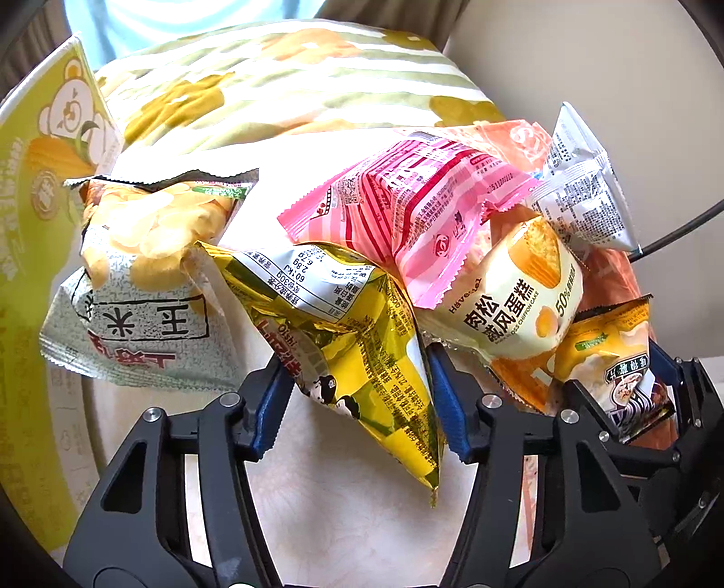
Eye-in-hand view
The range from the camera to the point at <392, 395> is 85 mm.
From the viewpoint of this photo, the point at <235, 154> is 182 mm away.
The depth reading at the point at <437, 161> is 119 mm.
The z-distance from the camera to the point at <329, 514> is 107 mm.
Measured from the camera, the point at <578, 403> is 114 mm away.
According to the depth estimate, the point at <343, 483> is 116 mm from the camera.
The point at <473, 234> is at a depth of 117 mm.
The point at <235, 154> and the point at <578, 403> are 287 mm apart.
